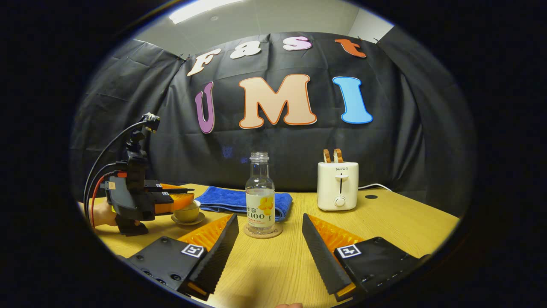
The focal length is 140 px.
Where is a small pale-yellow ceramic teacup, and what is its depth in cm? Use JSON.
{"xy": [186, 214], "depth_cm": 25.5}
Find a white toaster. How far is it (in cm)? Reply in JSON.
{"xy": [336, 173], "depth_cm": 35.9}
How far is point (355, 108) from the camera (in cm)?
53.0
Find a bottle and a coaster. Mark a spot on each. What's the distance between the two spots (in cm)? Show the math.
Bottle: pixel (259, 186), depth ≈ 26.4 cm
Coaster: pixel (276, 230), depth ≈ 28.5 cm
Offset across the image ≈ 13.7 cm
Depth offset = 28.5 - 26.4 = 2.1 cm
Total distance = √(offset across the image² + depth offset²) = √(13.7² + 2.1²) = 13.9 cm
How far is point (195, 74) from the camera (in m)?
0.76
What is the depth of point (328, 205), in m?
0.37
